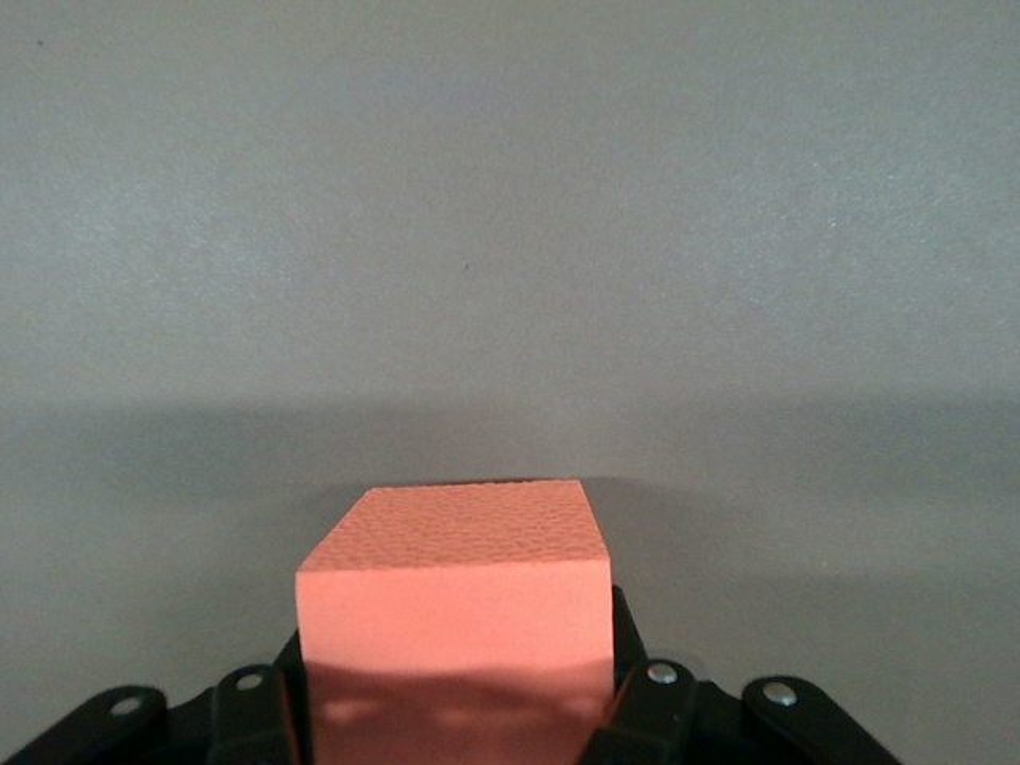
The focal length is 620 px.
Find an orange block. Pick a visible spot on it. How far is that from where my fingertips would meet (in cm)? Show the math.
Where the fingertips would meet: pixel (473, 609), depth ≈ 16.4 cm
Orange block: pixel (455, 604), depth ≈ 11.6 cm
Ahead = object depth - fingertip depth = 11.6 - 16.4 = -4.8 cm
Right of the fingertips ≈ 0.0 cm
Down from the fingertips ≈ -1.8 cm
Total distance = √(ahead² + right² + down²) = √((-4.8)² + 0.0² + (-1.8)²) = 5.1 cm
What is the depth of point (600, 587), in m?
0.12
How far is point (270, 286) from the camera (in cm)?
19.1
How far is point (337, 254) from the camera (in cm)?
18.9
